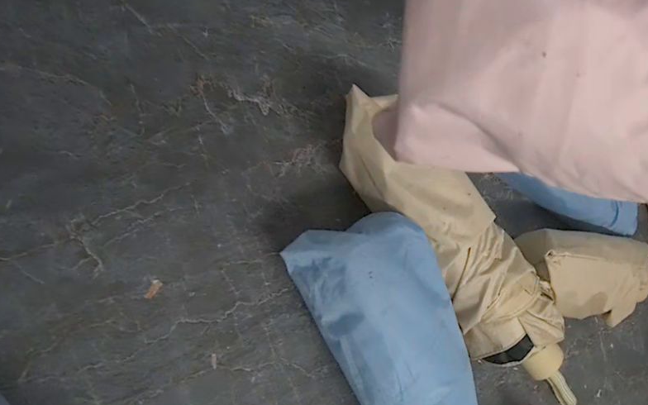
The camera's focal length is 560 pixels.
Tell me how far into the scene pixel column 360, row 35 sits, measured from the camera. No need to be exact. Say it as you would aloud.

thirty-seven centimetres

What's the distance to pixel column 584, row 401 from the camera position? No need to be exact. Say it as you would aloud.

thirty-nine centimetres

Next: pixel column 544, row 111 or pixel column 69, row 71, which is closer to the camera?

pixel column 544, row 111

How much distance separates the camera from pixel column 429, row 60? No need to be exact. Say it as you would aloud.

fifteen centimetres

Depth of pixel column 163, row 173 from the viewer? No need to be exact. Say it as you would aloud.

twenty-nine centimetres

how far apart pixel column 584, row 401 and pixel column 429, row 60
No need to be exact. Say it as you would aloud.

thirty-five centimetres

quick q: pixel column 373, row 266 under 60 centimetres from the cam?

yep

